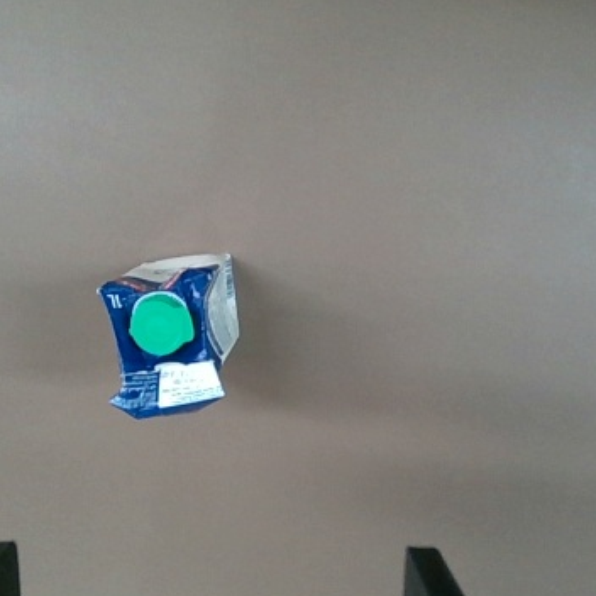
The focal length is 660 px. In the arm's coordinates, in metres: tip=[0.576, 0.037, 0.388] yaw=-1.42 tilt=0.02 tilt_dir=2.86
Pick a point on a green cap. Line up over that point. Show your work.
Green cap: pixel (161, 322)
Going straight down, the gripper lands at: (248, 333)
Offset right in the picture ≈ -0.042 m
Offset up in the picture ≈ 0.036 m
Picture right, in the arm's axes = (cos(yaw), sin(yaw)) = (cos(-1.42), sin(-1.42)) = (0.150, -0.989)
Picture up, in the arm's axes = (-sin(yaw), cos(yaw)) = (0.989, 0.150)
Move = offset right × picture right + offset up × picture up = -0.042 × (0.150, -0.989) + 0.036 × (0.989, 0.150) = (0.029, 0.047) m
Goal = tip + move = (0.576, 0.037) + (0.029, 0.047) = (0.605, 0.084) m
Distance to move = √(0.029² + 0.047²) = 0.055 m
Lined up to begin with (within 0.02 m)? 0.055 ≥ 0.02, so no
